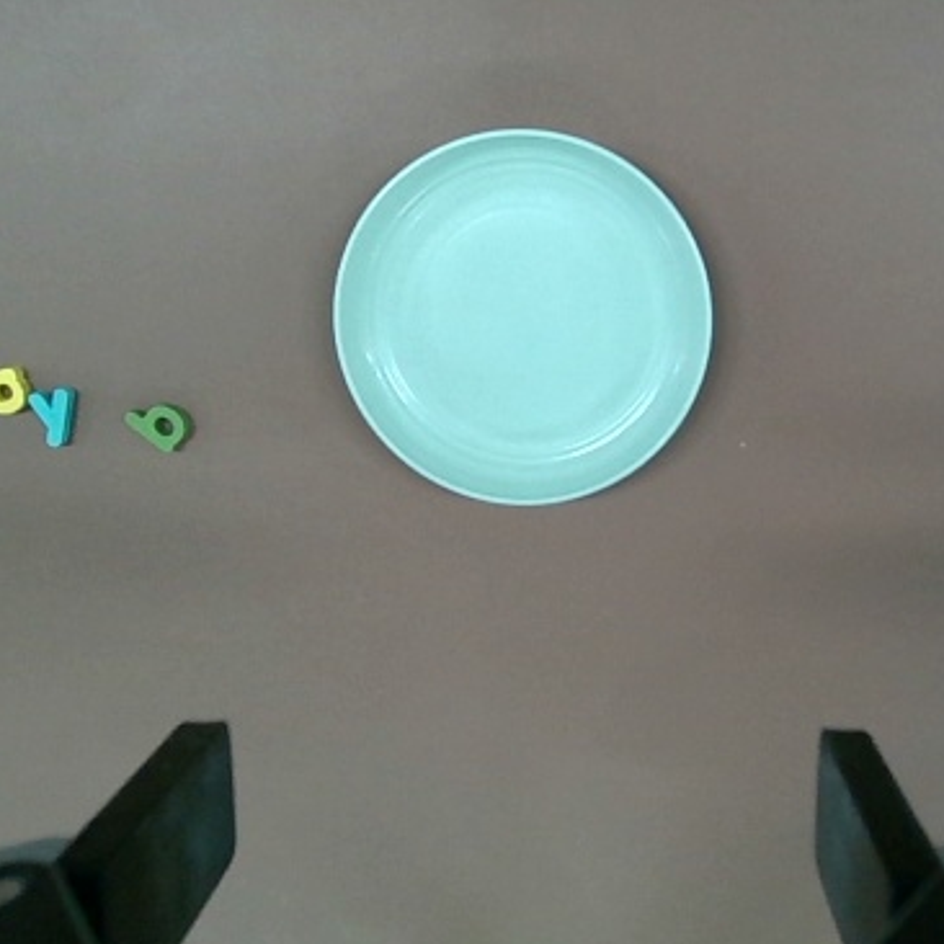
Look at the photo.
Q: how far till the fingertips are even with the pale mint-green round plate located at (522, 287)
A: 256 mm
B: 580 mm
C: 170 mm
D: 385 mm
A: D: 385 mm
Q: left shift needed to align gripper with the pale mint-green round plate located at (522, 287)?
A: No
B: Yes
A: B: Yes
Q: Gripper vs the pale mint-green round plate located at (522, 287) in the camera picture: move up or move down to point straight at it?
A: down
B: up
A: B: up
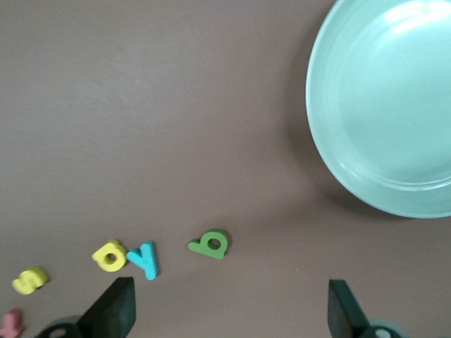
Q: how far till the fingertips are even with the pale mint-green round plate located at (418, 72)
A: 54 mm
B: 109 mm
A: B: 109 mm
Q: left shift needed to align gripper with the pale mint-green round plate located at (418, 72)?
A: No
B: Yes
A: A: No
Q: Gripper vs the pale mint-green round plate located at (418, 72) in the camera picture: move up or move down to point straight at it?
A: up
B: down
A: A: up
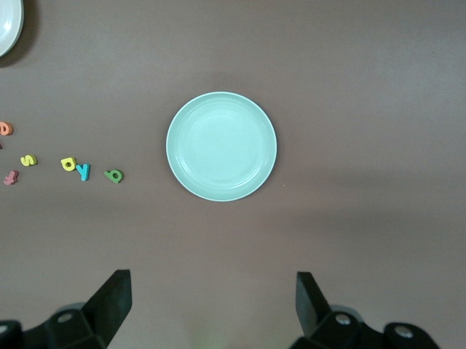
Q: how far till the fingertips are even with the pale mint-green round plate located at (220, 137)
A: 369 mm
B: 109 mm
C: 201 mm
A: A: 369 mm
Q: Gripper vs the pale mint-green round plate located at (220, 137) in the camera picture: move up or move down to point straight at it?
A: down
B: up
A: B: up
